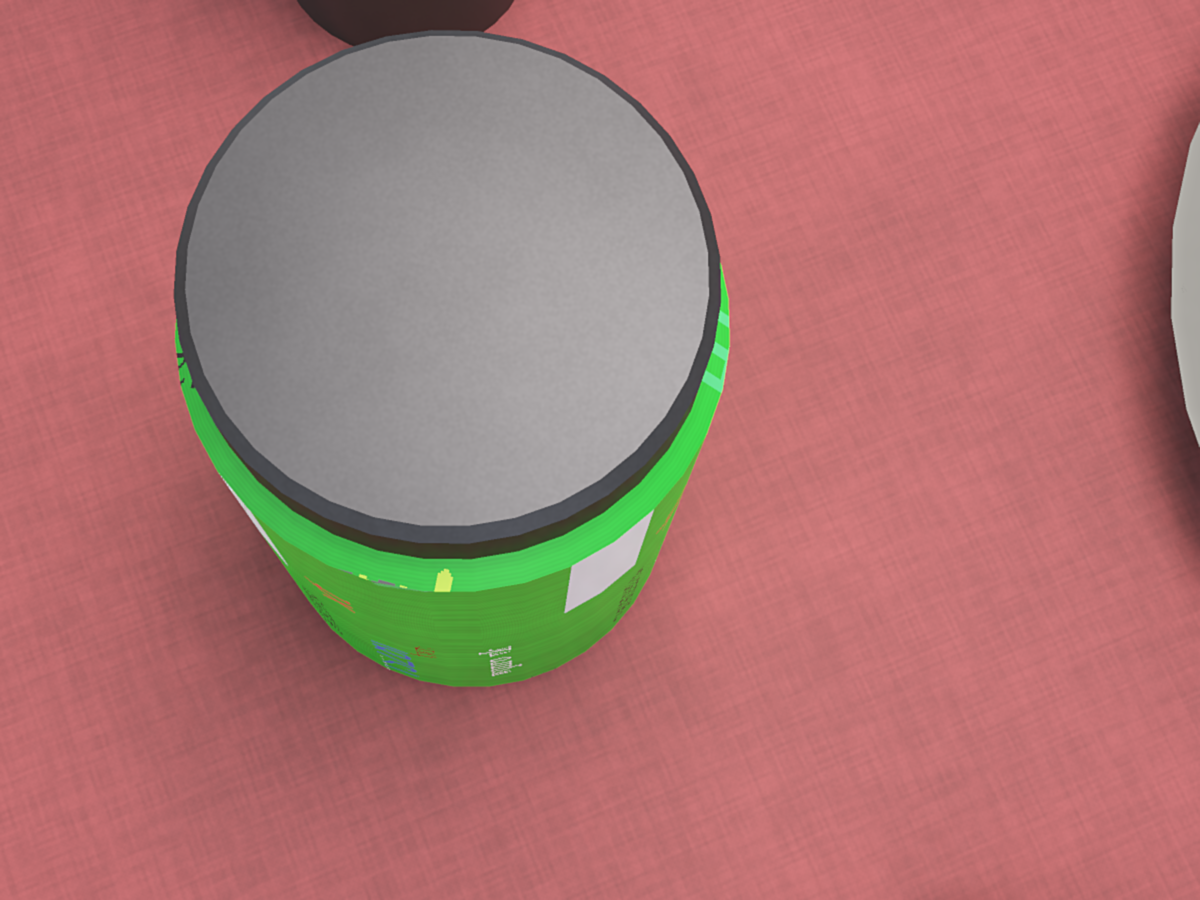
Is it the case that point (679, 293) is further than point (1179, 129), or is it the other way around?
point (1179, 129)

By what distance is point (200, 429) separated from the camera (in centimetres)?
24.6

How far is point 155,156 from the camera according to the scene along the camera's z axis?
385 mm

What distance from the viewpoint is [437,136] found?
0.784 feet

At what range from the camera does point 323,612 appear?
0.324 metres

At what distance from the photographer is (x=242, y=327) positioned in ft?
0.755

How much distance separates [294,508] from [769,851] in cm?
16.0

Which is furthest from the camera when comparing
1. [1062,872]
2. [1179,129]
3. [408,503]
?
[1179,129]

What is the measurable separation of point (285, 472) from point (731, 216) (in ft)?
0.612

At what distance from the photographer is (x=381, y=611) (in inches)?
10.61

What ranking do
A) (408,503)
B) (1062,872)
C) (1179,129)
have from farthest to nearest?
(1179,129) > (1062,872) > (408,503)

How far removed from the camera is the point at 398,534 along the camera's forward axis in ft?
0.739

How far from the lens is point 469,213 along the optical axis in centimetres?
23.6

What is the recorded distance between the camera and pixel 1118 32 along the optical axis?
15.93 inches

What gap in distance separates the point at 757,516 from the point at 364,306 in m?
0.157

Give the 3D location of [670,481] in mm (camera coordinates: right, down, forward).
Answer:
(10, 5, 247)

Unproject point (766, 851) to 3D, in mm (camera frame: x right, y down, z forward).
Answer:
(35, 84, 351)

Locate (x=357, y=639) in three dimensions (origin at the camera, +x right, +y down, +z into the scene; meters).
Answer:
(-0.047, 0.037, 0.327)

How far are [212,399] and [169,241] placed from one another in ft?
0.535
